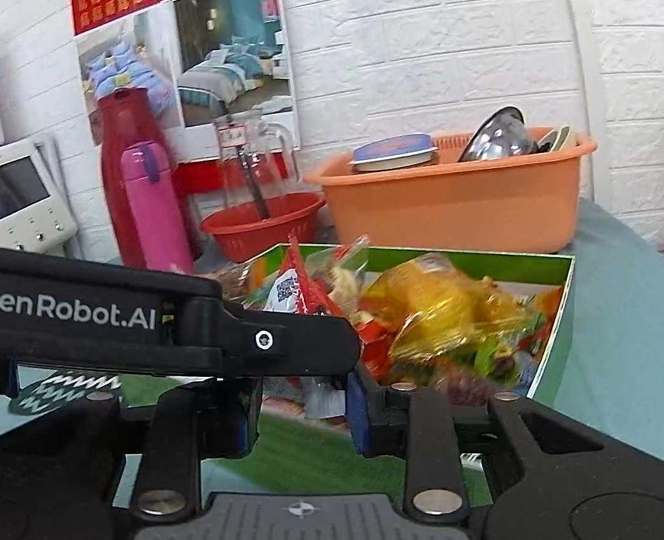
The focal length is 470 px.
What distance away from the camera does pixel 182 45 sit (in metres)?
0.654

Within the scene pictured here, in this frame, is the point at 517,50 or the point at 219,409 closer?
the point at 219,409

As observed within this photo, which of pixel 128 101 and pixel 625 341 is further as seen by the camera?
pixel 128 101

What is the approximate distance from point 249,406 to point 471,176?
37.2cm

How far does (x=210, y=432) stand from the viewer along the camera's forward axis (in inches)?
3.64

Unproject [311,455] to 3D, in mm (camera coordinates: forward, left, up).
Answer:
(200, 8, -83)

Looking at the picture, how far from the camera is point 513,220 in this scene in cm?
44.1

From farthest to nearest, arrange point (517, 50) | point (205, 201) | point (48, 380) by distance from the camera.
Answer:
point (205, 201)
point (517, 50)
point (48, 380)

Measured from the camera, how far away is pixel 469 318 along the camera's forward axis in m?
0.224

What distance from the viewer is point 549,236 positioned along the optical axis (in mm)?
448

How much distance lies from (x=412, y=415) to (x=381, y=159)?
1.499ft

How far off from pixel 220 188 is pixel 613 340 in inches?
23.66

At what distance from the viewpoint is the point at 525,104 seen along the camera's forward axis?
0.618m

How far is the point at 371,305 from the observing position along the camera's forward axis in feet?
0.876

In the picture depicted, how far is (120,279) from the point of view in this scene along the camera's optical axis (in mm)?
75

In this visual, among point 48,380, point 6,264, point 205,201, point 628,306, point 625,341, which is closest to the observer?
point 6,264

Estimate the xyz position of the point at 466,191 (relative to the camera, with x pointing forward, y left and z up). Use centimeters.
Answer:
(43.1, -12.8, 7.4)

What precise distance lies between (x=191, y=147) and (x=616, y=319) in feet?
2.104

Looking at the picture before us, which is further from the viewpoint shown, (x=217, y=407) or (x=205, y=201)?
(x=205, y=201)

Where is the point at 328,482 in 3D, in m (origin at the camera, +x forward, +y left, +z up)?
(0.203, 0.000, -0.099)

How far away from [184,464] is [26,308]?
0.119ft

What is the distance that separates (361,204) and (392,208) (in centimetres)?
3.2

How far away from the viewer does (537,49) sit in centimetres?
58.3
